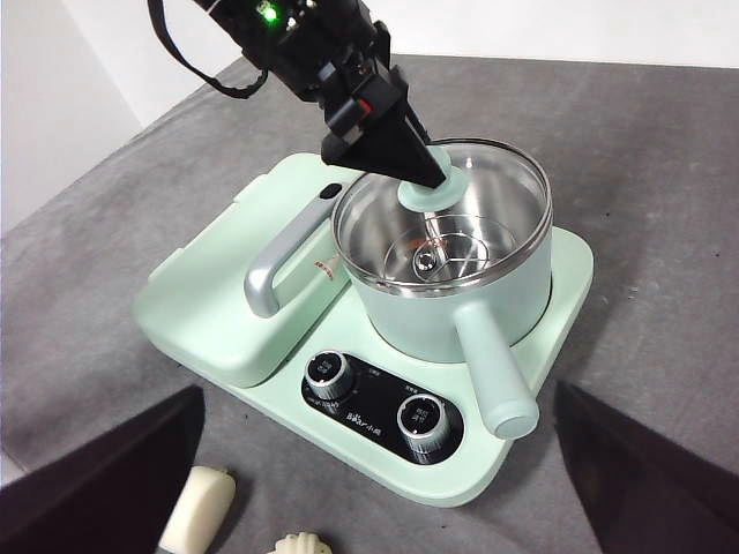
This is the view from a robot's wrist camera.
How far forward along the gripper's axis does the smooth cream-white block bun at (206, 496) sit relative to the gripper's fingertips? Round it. roughly 20 cm
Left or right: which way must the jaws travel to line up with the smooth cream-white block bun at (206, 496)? left
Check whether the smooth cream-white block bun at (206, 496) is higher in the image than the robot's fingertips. no
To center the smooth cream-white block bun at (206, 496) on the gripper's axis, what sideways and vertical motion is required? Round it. 13 cm left / 23 cm down
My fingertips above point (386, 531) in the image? yes
